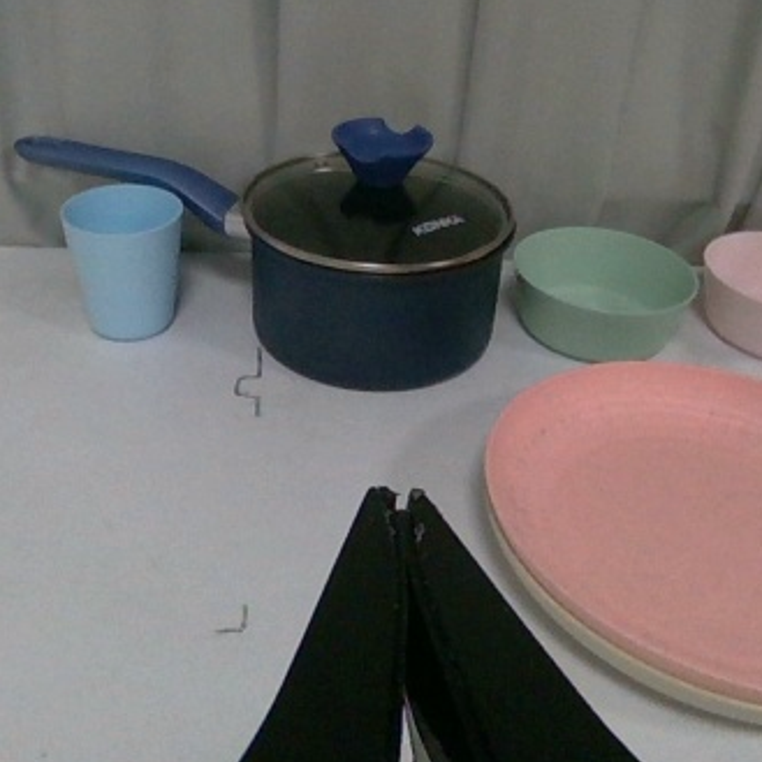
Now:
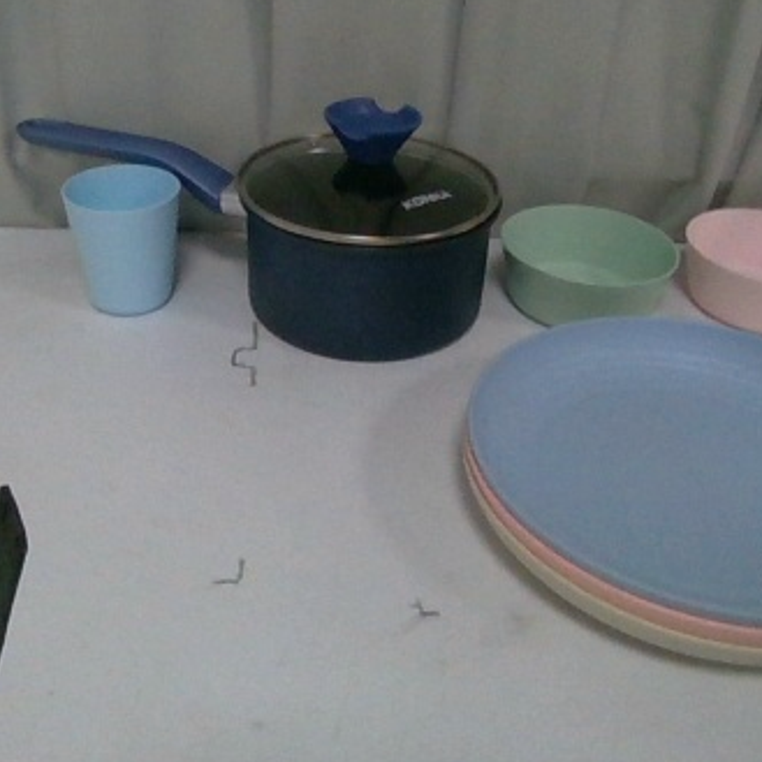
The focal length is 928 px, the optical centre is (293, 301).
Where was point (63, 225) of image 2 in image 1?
[62, 245]
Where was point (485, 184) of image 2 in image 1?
[498, 208]
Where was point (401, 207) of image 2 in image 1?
[411, 232]
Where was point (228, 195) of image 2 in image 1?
[232, 217]
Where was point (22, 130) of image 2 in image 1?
[20, 148]
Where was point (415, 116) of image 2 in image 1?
[426, 138]
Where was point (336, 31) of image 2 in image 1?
[345, 48]
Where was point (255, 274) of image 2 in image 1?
[260, 299]
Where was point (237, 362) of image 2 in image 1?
[241, 391]
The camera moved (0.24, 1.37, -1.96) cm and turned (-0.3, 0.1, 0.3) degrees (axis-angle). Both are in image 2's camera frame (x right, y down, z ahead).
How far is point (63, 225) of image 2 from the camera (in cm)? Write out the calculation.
In image 1: (62, 245)
Lens distortion: small
Without the rotation = (62, 245) rotated by (0.3, -0.1, -0.3) degrees = (60, 241)
Shift in y = 241 - 225 = 16 px
Pixels from centre = 241 - 301 = -60 px
Depth = (focal length * move down - pixels from centre * move ahead) / shift = (928 * 1.37 - (-60) * (-1.96)) / 16 = (1271.36 - 117.6) / 16 = 1153.76 / 16 = 72.1 cm
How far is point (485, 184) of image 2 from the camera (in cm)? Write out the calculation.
In image 1: (498, 208)
Lens distortion: small
Without the rotation = (498, 208) rotated by (0.3, -0.1, -0.3) degrees = (496, 202)
Shift in y = 202 - 184 = 18 px
Pixels from centre = 202 - 301 = -99 px
Depth = (focal length * move down - pixels from centre * move ahead) / shift = (928 * 1.37 - (-99) * (-1.96)) / 18 = (1271.36 - 194.04) / 18 = 1077.32 / 18 = 59.9 cm
